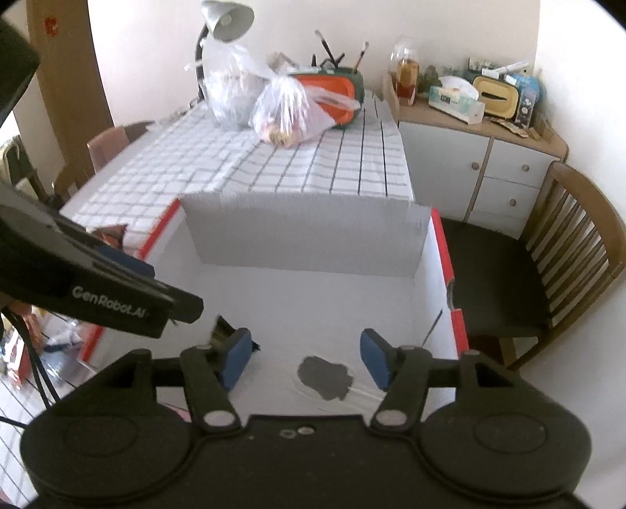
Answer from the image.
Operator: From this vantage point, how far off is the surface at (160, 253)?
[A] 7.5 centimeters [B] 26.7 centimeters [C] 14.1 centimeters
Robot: [B] 26.7 centimeters
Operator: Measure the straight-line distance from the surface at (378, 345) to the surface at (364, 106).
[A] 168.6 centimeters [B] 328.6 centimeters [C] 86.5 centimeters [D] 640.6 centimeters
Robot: [C] 86.5 centimeters
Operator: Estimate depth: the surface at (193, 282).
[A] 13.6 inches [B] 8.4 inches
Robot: [A] 13.6 inches
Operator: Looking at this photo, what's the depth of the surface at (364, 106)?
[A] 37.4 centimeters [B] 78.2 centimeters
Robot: [B] 78.2 centimeters
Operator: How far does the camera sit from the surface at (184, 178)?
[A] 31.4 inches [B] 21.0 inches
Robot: [B] 21.0 inches
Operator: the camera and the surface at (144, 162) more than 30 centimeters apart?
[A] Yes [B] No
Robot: [A] Yes
